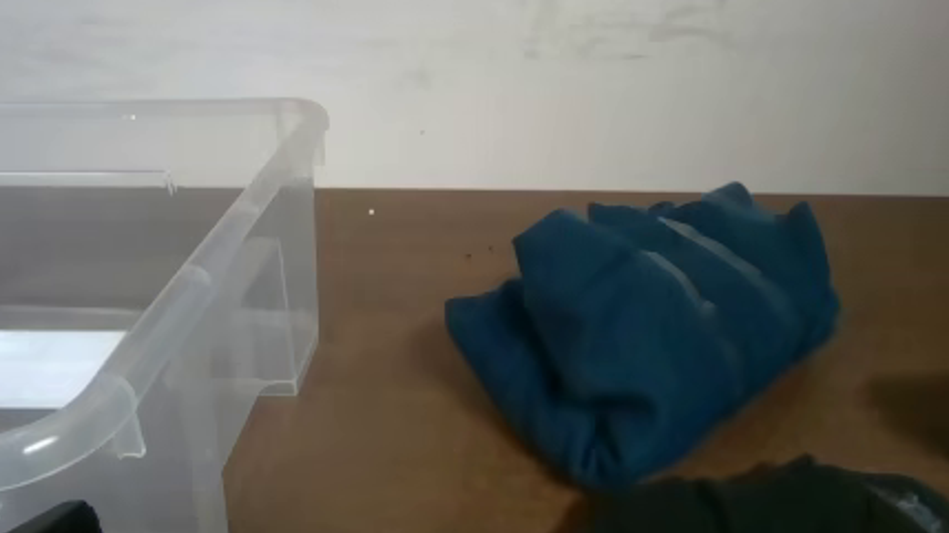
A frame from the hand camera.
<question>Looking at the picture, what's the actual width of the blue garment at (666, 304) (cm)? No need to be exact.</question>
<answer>About 11 cm</answer>
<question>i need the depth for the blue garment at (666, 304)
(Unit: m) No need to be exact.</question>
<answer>About 0.30 m</answer>
